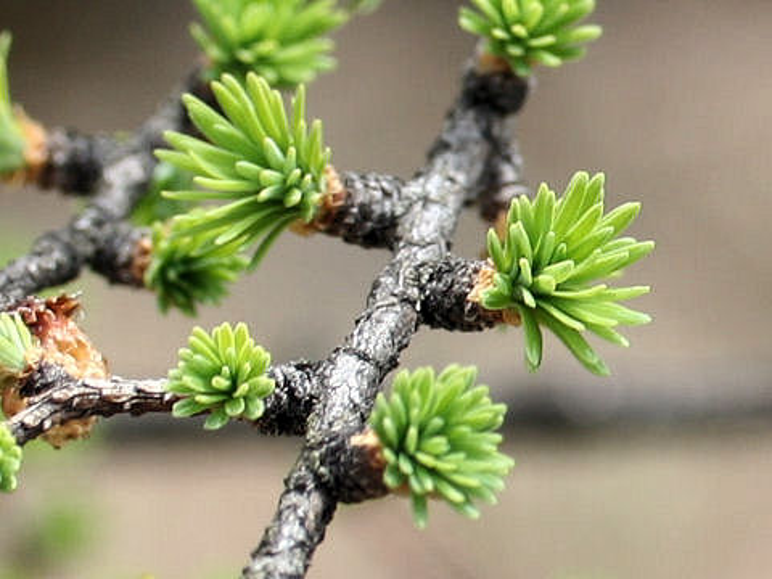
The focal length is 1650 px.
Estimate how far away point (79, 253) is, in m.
0.15
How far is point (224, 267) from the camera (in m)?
0.15
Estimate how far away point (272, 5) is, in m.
0.15
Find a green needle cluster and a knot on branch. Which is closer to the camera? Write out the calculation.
Green needle cluster: at (566, 269), depth ≈ 11.5 cm
Knot on branch: at (494, 92), depth ≈ 15.3 cm
Compare the depths: 11.5 < 15.3
Closer: green needle cluster
